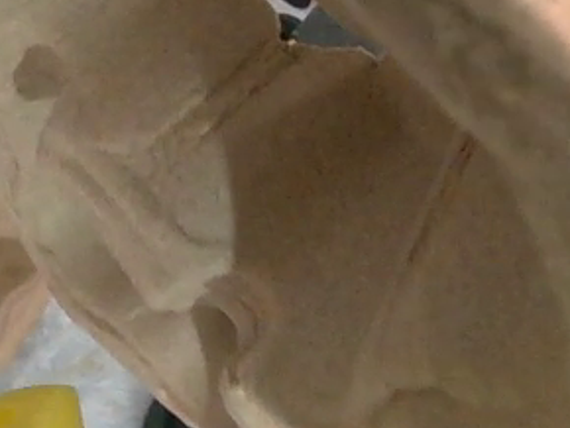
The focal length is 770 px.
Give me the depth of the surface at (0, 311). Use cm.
41.0 cm
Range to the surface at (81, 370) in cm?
47.8 cm
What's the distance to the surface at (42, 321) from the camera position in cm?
48.4 cm
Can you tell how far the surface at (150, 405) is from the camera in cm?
46.3 cm
